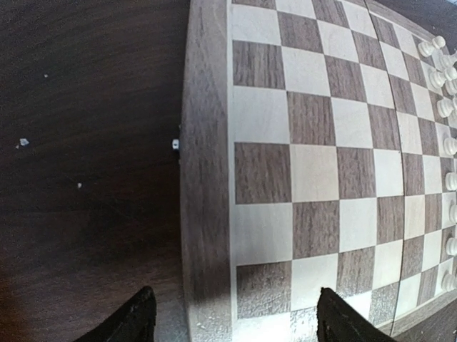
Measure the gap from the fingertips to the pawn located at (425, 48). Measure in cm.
26.5

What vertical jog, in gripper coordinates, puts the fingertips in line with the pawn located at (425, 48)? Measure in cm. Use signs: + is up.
13.6

